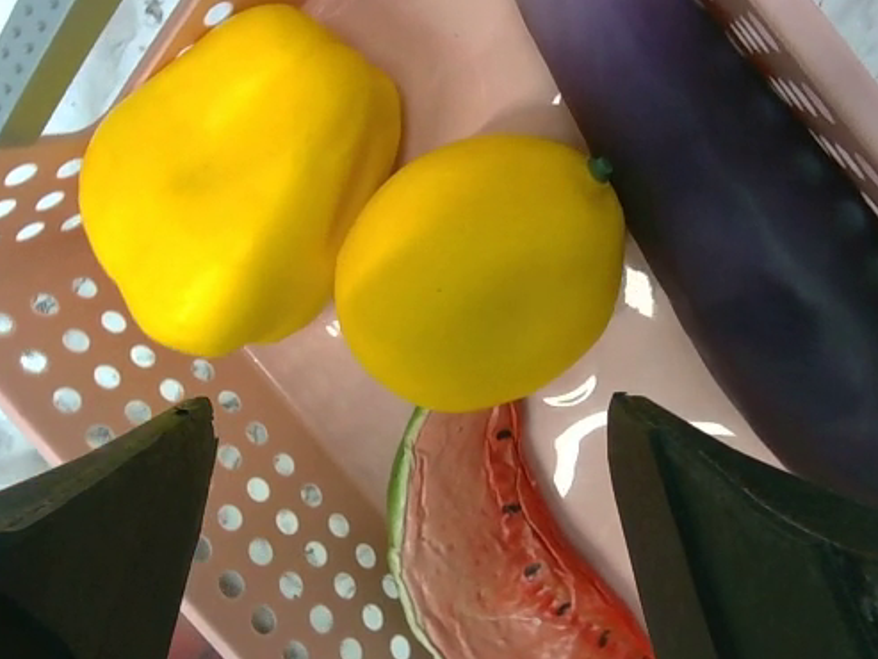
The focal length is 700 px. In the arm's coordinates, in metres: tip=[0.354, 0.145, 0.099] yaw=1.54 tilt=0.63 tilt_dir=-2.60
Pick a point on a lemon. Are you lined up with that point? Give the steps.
Lemon: at (478, 280)
Going straight down, the gripper lands at: (454, 374)
Gap right in the image: about 0.007 m
Gap up in the image: about 0.024 m
Image right, in the arm's axes = (cos(yaw), sin(yaw)) = (cos(1.54), sin(1.54)) = (0.031, 1.000)
Image up, in the arm's axes = (-sin(yaw), cos(yaw)) = (-1.000, 0.031)
Move = gap right * image right + gap up * image up = 0.007 * (0.031, 1.000) + 0.024 * (-1.000, 0.031) = (-0.024, 0.008) m
New position = tip + move = (0.354, 0.145) + (-0.024, 0.008) = (0.330, 0.153) m
Length of the move = sqrt((-0.024)^2 + 0.008^2) = 0.025 m
Lined up (within 0.02 m)? 0.025 >= 0.02, so no
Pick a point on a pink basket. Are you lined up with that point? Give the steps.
Pink basket: at (291, 595)
Going straight down, the gripper lands at: (454, 374)
Gap right in the image: about -0.059 m
Gap up in the image: about -0.089 m
Image right, in the arm's axes = (cos(yaw), sin(yaw)) = (cos(1.54), sin(1.54)) = (0.031, 1.000)
Image up, in the arm's axes = (-sin(yaw), cos(yaw)) = (-1.000, 0.031)
Move = gap right * image right + gap up * image up = -0.059 * (0.031, 1.000) + (-0.089) * (-1.000, 0.031) = (0.087, -0.062) m
New position = tip + move = (0.354, 0.145) + (0.087, -0.062) = (0.441, 0.083) m
Length of the move = sqrt(0.087^2 + (-0.062)^2) = 0.107 m
Lined up (within 0.02 m)? 0.107 >= 0.02, so no
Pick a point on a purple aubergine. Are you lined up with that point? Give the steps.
Purple aubergine: at (811, 321)
Going straight down, the gripper lands at: (454, 374)
Gap right in the image: about 0.078 m
Gap up in the image: about 0.016 m
Image right, in the arm's axes = (cos(yaw), sin(yaw)) = (cos(1.54), sin(1.54)) = (0.031, 1.000)
Image up, in the arm's axes = (-sin(yaw), cos(yaw)) = (-1.000, 0.031)
Move = gap right * image right + gap up * image up = 0.078 * (0.031, 1.000) + 0.016 * (-1.000, 0.031) = (-0.014, 0.078) m
New position = tip + move = (0.354, 0.145) + (-0.014, 0.078) = (0.340, 0.223) m
Length of the move = sqrt((-0.014)^2 + 0.078^2) = 0.079 m
Lined up (within 0.02 m)? 0.079 >= 0.02, so no
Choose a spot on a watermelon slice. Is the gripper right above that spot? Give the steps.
Watermelon slice: at (529, 633)
Going straight down, the gripper lands at: (454, 374)
Gap right in the image: about 0.011 m
Gap up in the image: about -0.110 m
Image right, in the arm's axes = (cos(yaw), sin(yaw)) = (cos(1.54), sin(1.54)) = (0.031, 1.000)
Image up, in the arm's axes = (-sin(yaw), cos(yaw)) = (-1.000, 0.031)
Move = gap right * image right + gap up * image up = 0.011 * (0.031, 1.000) + (-0.110) * (-1.000, 0.031) = (0.110, 0.008) m
New position = tip + move = (0.354, 0.145) + (0.110, 0.008) = (0.464, 0.153) m
Length of the move = sqrt(0.110^2 + 0.008^2) = 0.110 m
Lined up (within 0.02 m)? 0.110 >= 0.02, so no
